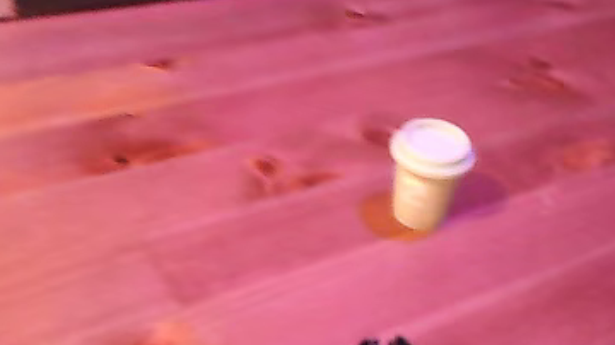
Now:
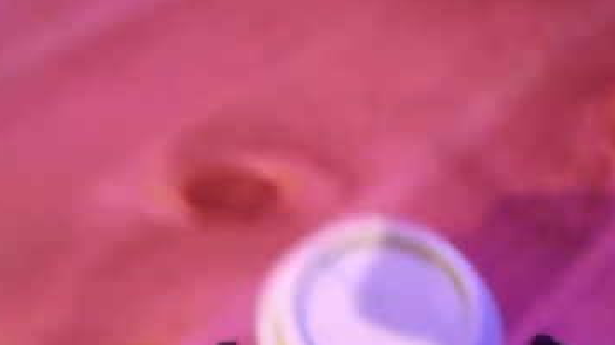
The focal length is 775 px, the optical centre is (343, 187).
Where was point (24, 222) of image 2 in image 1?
[298, 126]
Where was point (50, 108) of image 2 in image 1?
[312, 93]
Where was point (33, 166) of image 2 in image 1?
[303, 110]
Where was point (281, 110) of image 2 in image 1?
[411, 116]
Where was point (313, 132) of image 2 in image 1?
hidden
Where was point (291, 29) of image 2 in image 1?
[424, 90]
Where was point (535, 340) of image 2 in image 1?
on the gripper
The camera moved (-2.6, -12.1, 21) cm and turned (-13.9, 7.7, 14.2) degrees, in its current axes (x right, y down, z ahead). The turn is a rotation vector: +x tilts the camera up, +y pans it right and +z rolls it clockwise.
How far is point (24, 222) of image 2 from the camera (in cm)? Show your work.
Same point in image 1: (298, 126)
Lens distortion: small
Corrected for the turn = (298, 126) rotated by (13.9, -7.7, -14.2) degrees = (149, -44)
Parallax in y = -44 - 222 = -266 px
Pixels from centre = -44 - 187 = -231 px
Depth = (focal length * move down - pixels from centre * move ahead) / parallax = (775 * (-12.1) - (-231) * 21) / (-266) = (-9377.5 - (-4851)) / (-266) = -4526.5 / (-266) = 17.0 cm
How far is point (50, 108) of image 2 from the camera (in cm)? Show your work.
Same point in image 1: (312, 93)
Lens distortion: small
Corrected for the turn = (312, 93) rotated by (13.9, -7.7, -14.2) degrees = (153, -84)
Parallax in y = -84 - 108 = -192 px
Pixels from centre = -84 - 187 = -271 px
Depth = (focal length * move down - pixels from centre * move ahead) / parallax = (775 * (-12.1) - (-271) * 21) / (-192) = (-9377.5 - (-5691)) / (-192) = -3686.5 / (-192) = 19.2 cm
